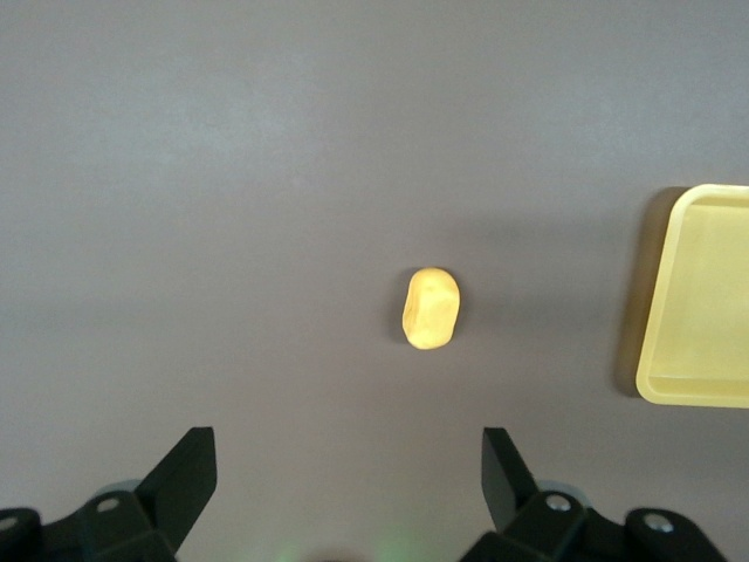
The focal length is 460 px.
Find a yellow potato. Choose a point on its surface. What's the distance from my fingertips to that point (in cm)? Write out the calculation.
Where the fingertips would meet: at (349, 457), depth ≈ 16.4 cm
Yellow potato: at (433, 301), depth ≈ 48.3 cm
Ahead = object depth − fingertip depth = 48.3 − 16.4 = 31.9 cm
Right of the fingertips ≈ 6.9 cm
Down from the fingertips ≈ -4.6 cm
Distance = √(ahead² + right² + down²) = √(31.9² + 6.9² + (-4.6)²) = 33.0 cm
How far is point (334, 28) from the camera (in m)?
0.467
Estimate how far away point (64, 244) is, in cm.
52.3
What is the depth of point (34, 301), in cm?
54.0
